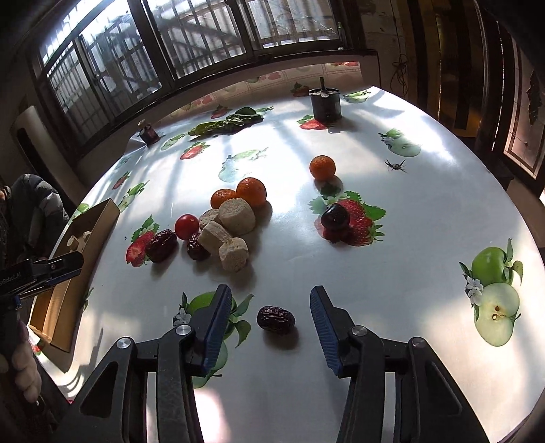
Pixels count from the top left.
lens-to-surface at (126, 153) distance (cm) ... 62.7
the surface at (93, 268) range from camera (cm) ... 26.2
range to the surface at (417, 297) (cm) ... 12.9
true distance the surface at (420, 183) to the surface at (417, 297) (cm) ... 14.6
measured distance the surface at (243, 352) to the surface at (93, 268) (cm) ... 30.8
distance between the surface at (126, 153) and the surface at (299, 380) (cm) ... 87.5
